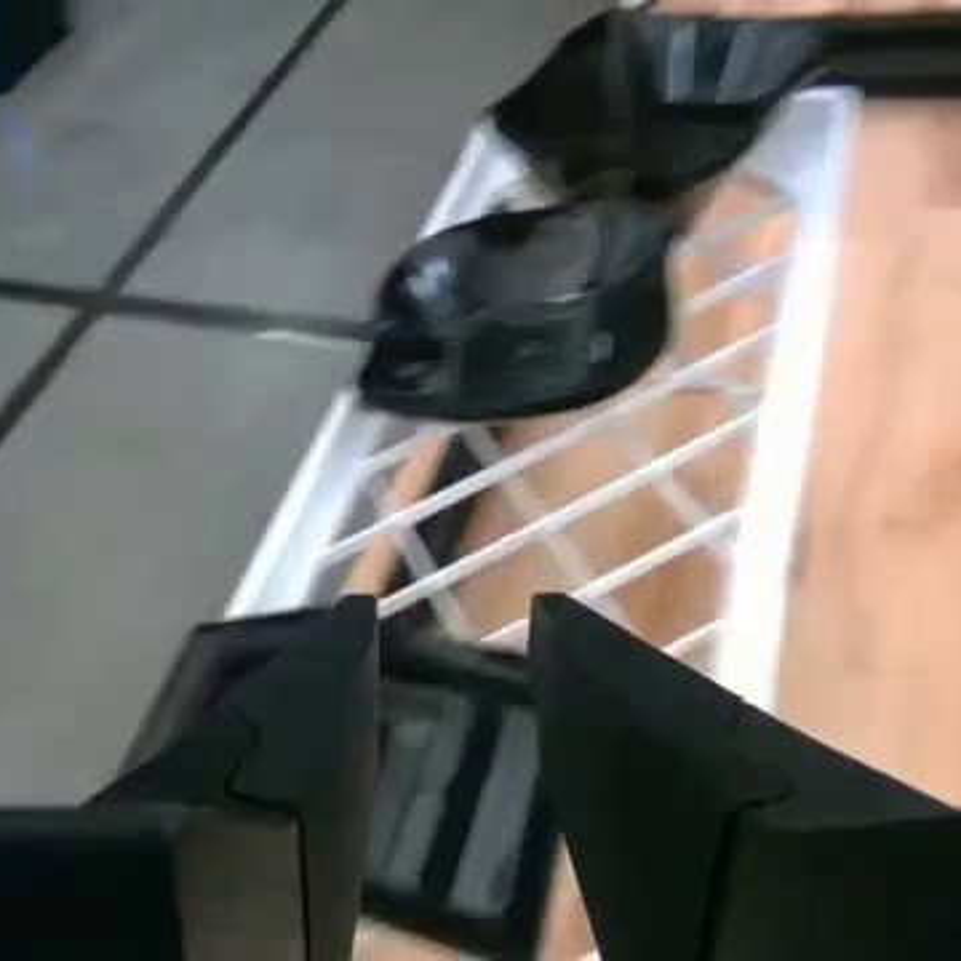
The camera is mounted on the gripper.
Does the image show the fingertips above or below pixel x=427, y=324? Below
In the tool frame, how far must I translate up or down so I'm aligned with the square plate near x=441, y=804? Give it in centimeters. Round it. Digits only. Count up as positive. -7
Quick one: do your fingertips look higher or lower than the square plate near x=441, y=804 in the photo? Higher
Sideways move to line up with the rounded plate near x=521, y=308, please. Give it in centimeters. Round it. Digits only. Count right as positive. 3
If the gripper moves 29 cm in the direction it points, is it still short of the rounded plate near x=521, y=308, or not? No
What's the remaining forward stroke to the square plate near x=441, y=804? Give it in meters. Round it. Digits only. 0.06
